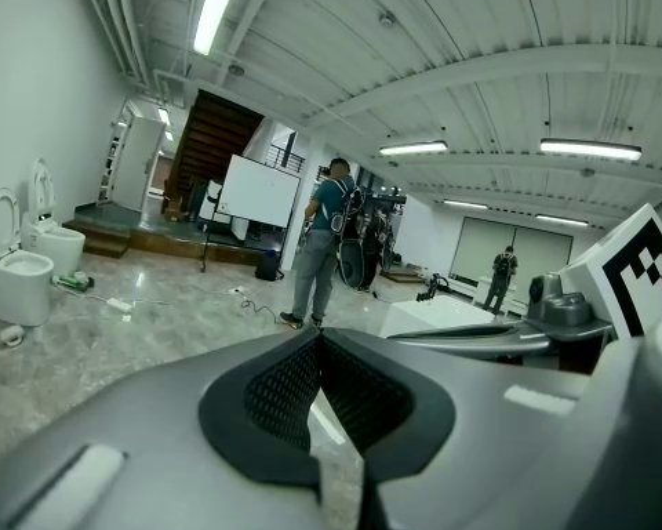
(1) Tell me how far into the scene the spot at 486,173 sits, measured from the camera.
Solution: 3.20 m
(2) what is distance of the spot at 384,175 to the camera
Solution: 4.39 m
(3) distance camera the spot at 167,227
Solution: 2.90 m
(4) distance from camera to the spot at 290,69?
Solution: 1.84 m
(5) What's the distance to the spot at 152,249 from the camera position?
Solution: 2.42 m
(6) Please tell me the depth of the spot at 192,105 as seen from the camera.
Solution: 2.67 m
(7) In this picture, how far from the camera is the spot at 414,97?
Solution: 1.88 m
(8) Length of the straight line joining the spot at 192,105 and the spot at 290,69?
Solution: 2.30 m
